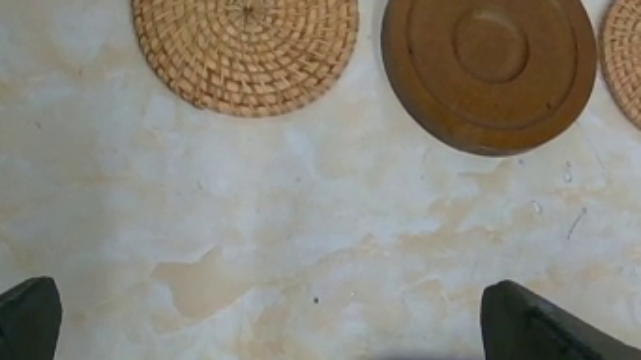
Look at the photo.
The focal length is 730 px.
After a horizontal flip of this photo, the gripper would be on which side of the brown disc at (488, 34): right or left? right
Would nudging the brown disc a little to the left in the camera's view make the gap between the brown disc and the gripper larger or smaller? smaller
